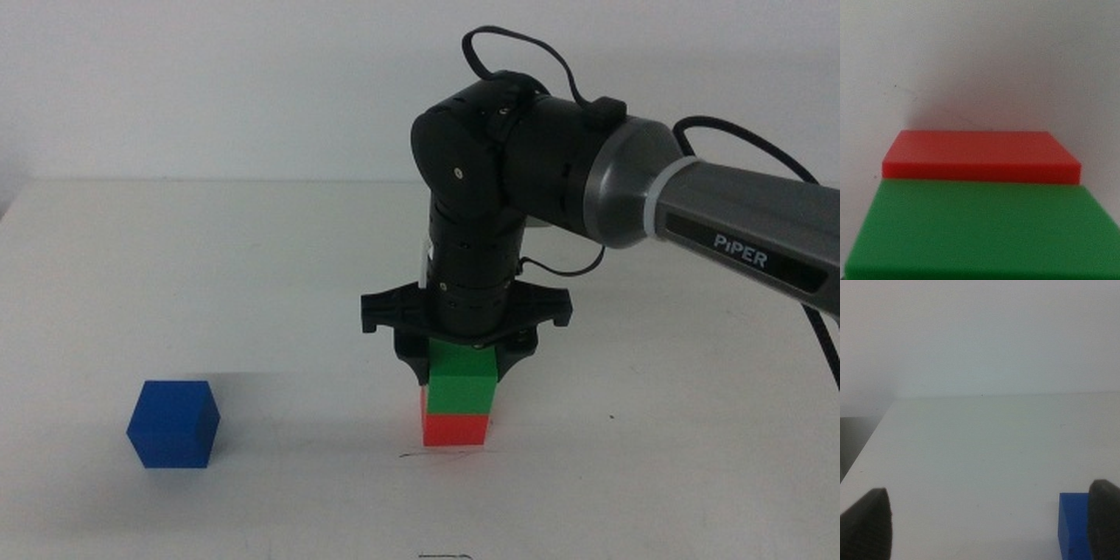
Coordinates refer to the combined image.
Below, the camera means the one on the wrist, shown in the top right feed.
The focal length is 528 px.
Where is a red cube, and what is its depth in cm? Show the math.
Position in the image: (982, 156)
Opposite edges: (887, 152), (1076, 158)
Size in the image = √((1076 - 887)² + (158 - 152)²) = 189 px
Real size ≈ 5.2 cm
Depth = focal length × real size / size in the image = 528 × 5.2 / 189 = 14.5 cm
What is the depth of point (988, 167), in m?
0.14
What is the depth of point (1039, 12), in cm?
16.2
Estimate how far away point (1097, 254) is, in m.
0.10
